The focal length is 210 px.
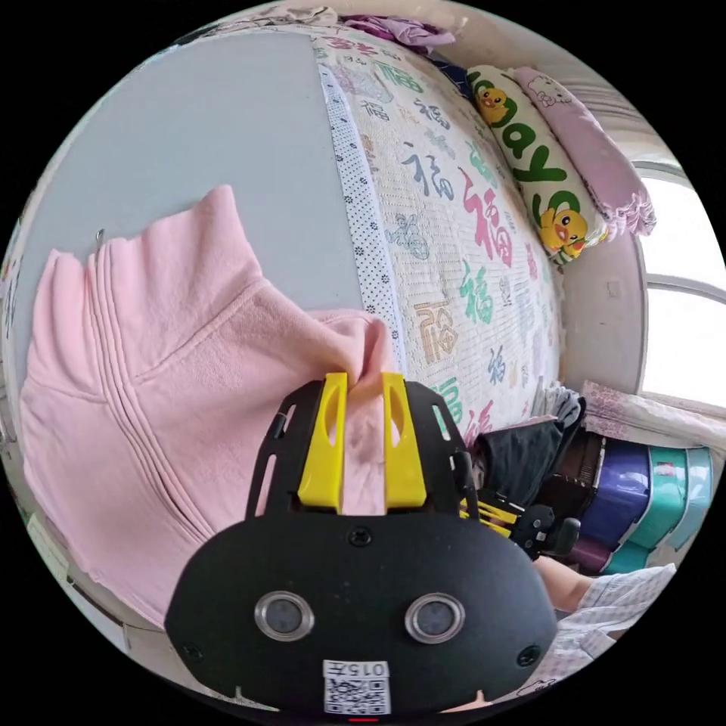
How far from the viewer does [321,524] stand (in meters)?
0.048
